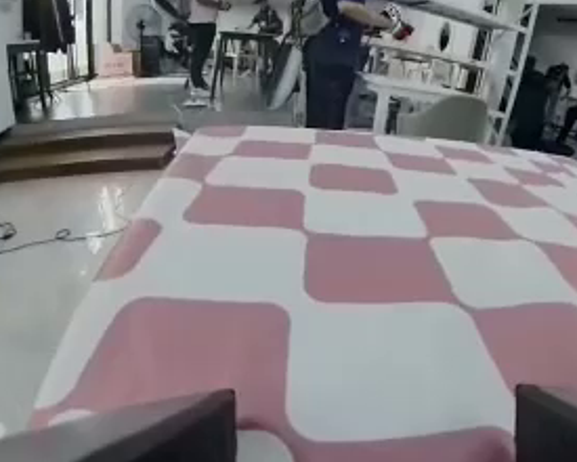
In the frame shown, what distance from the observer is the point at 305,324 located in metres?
0.139

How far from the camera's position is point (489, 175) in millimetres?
321

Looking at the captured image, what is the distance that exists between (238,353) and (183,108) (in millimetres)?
3289

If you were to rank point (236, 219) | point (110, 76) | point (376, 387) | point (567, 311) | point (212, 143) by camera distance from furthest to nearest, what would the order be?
point (110, 76) > point (212, 143) > point (236, 219) > point (567, 311) > point (376, 387)

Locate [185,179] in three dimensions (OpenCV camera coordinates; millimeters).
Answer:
(-90, -44, 281)

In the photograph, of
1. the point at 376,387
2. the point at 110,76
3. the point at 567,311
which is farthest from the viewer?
the point at 110,76

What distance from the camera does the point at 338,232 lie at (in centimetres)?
20.6

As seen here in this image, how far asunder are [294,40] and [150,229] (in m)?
1.812

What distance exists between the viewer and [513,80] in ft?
8.071

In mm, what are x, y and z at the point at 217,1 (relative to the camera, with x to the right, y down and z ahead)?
(-891, -2445, 3089)

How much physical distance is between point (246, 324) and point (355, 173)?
0.206m

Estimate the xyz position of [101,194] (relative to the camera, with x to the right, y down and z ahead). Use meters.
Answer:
(-1.263, -0.241, 2.102)

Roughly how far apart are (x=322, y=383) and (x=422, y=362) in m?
0.043

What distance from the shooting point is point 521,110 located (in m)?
2.401

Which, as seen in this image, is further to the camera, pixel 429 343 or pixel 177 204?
pixel 177 204

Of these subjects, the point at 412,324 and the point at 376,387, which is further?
the point at 412,324

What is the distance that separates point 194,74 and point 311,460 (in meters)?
4.098

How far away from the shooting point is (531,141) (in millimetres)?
2445

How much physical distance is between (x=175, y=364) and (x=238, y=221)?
0.113 metres

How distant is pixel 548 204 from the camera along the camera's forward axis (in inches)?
10.09

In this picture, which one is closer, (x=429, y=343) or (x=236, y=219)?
(x=429, y=343)

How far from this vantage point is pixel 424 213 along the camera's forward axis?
0.231 m

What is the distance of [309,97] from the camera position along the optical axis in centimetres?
183.5
